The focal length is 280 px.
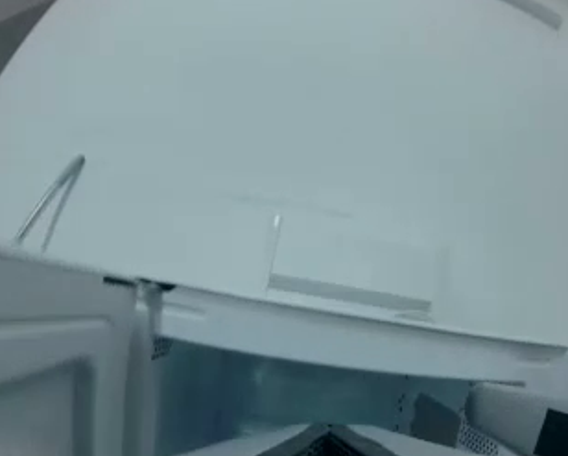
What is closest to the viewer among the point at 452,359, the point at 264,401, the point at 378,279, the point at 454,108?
the point at 452,359

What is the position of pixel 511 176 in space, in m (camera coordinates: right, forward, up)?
(0.568, 0.582, 0.160)

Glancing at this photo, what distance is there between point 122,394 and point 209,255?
0.410 meters

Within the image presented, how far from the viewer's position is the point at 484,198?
563mm

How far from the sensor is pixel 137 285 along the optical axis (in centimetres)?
15.5

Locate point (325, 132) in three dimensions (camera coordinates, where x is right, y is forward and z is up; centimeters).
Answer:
(8.9, 62.5, 21.8)

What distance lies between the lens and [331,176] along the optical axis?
0.588m

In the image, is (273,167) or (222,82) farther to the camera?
(222,82)

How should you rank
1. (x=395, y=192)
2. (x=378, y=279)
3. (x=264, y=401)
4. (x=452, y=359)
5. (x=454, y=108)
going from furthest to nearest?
(x=454, y=108) → (x=395, y=192) → (x=378, y=279) → (x=264, y=401) → (x=452, y=359)

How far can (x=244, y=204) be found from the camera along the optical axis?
1.885ft

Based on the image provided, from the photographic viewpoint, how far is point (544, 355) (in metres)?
0.146

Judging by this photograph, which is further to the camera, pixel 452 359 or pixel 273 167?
pixel 273 167

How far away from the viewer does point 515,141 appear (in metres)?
0.618

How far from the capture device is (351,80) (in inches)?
26.64

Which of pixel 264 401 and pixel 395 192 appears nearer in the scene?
pixel 264 401

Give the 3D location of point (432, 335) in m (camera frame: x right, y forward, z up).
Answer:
(0.097, 0.155, -0.068)

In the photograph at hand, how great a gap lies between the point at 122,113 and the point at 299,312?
29.66 inches

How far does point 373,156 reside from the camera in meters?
0.602

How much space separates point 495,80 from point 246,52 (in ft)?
2.384

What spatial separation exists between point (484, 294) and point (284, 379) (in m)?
0.453

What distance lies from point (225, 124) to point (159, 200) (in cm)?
22.3

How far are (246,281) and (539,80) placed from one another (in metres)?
1.152

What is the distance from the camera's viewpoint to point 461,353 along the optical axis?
0.497 feet
